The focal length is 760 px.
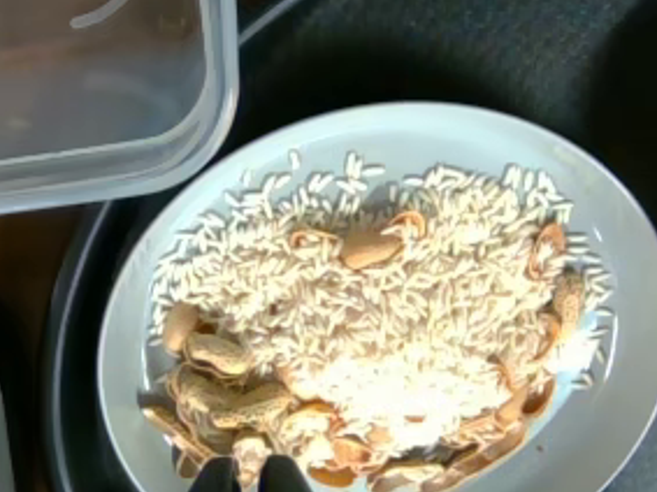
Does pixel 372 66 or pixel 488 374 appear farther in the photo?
pixel 488 374

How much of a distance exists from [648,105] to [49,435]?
0.723 feet

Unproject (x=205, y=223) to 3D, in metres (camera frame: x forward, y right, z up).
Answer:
(0.236, -0.039, 0.007)

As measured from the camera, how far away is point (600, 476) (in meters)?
0.28

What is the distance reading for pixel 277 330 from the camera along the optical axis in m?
0.24

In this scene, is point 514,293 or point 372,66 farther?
point 514,293

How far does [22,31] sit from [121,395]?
12.1cm

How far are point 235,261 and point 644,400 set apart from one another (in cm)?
14.6

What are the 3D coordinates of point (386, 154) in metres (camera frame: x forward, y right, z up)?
(0.233, 0.017, 0.028)

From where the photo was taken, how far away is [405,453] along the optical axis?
27.8 cm

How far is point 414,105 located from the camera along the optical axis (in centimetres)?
20.8

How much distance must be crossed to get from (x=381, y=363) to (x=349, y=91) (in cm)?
8.5

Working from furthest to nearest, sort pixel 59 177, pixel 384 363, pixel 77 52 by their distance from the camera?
pixel 384 363 → pixel 77 52 → pixel 59 177

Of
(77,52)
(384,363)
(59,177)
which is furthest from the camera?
(384,363)

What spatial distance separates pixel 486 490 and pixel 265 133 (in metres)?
0.16

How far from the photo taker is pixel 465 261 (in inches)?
9.58

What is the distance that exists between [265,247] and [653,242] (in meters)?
0.12

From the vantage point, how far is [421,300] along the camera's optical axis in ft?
0.79

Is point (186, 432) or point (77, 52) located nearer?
point (77, 52)

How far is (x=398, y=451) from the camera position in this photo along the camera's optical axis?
274 mm

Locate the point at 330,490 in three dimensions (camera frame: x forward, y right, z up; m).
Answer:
(0.286, 0.000, -0.092)

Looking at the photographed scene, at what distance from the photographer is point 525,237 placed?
0.25 meters

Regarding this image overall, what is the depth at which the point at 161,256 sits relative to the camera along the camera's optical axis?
23.9 centimetres
